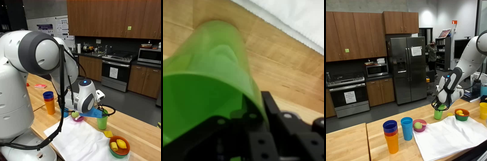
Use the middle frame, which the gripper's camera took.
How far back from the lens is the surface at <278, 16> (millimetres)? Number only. 239
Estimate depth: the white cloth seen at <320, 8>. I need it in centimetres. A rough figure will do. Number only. 24
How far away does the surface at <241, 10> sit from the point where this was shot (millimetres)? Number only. 240
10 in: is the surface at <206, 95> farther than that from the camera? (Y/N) N
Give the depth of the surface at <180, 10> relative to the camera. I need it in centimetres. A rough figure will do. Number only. 24
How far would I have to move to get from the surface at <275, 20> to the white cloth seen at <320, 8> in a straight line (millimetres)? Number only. 46
